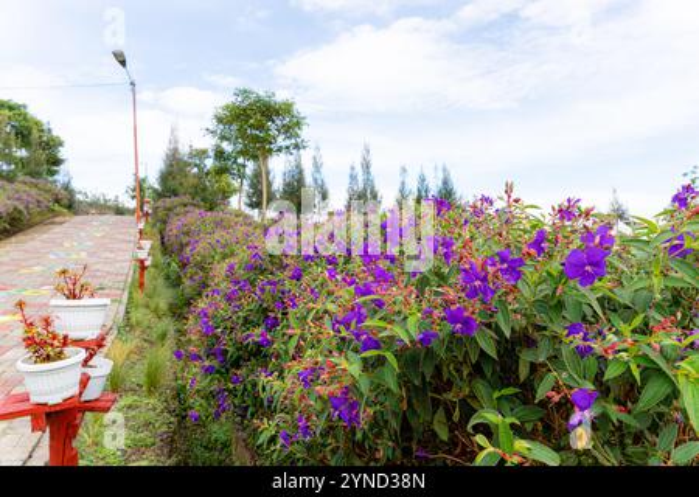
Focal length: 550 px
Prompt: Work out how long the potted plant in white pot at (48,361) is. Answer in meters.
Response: 0.43 meters.

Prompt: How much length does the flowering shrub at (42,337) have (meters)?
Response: around 0.28 meters

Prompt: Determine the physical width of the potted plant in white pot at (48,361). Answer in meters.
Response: 0.27 meters or so.

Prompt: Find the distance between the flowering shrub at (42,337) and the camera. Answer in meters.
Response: About 2.16 meters.

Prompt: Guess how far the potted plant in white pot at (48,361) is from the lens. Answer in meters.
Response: Looks like 2.18 meters.

